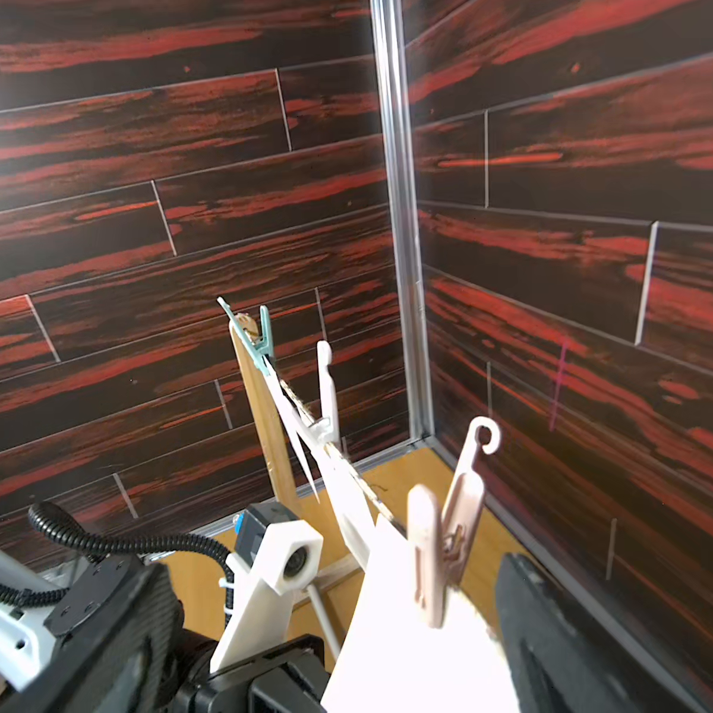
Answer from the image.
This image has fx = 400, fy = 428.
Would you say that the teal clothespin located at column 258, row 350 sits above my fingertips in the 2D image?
yes
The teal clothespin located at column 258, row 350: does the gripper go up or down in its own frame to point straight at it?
down
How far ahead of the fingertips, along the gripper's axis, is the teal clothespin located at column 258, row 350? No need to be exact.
27 centimeters
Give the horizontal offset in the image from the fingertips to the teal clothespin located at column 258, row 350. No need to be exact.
left 7 centimeters
